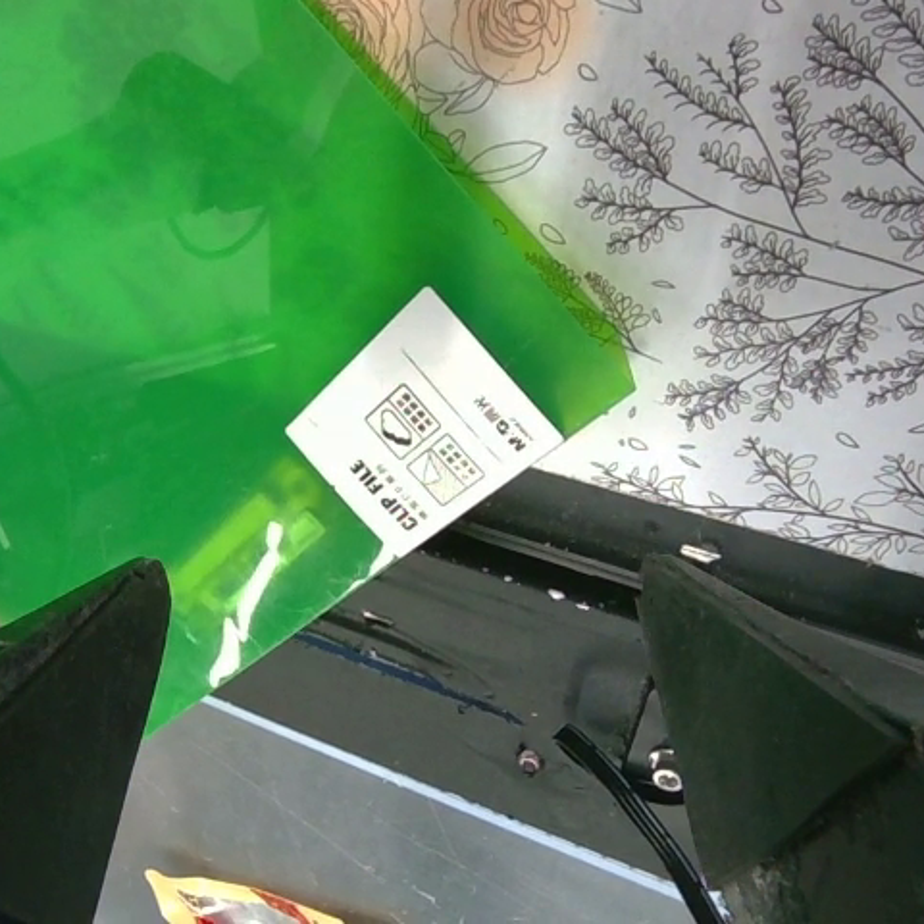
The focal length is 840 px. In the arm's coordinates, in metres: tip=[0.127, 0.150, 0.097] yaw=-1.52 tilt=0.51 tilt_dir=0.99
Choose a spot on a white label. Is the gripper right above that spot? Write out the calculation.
White label: at (424, 428)
Where the gripper would land: (533, 386)
Offset right in the picture ~ -0.030 m
Offset up in the picture ~ -0.019 m
Picture right, in the arm's axes = (cos(yaw), sin(yaw)) = (cos(-1.52), sin(-1.52)) = (0.051, -0.999)
Picture up, in the arm's axes = (-sin(yaw), cos(yaw)) = (0.999, 0.051)
Move = offset right * picture right + offset up * picture up = -0.030 * (0.051, -0.999) + (-0.019) * (0.999, 0.051) = (-0.021, 0.029) m
Target = tip + move = (0.127, 0.150) + (-0.021, 0.029) = (0.106, 0.179) m
Distance to move = sqrt((-0.021)**2 + 0.029**2) = 0.036 m
Lined up (within 0.02 m)? 0.036 >= 0.02, so no
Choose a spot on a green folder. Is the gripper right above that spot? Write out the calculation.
Green folder: at (124, 212)
Where the gripper would land: (533, 386)
Offset right in the picture ~ -0.134 m
Offset up in the picture ~ 0.026 m
Picture right, in the arm's axes = (cos(yaw), sin(yaw)) = (cos(-1.52), sin(-1.52)) = (0.051, -0.999)
Picture up, in the arm's axes = (-sin(yaw), cos(yaw)) = (0.999, 0.051)
Move = offset right * picture right + offset up * picture up = -0.134 * (0.051, -0.999) + 0.026 * (0.999, 0.051) = (0.019, 0.135) m
Target = tip + move = (0.127, 0.150) + (0.019, 0.135) = (0.146, 0.285) m
Distance to move = sqrt(0.019**2 + 0.135**2) = 0.136 m
Lined up (within 0.02 m)? 0.136 >= 0.02, so no
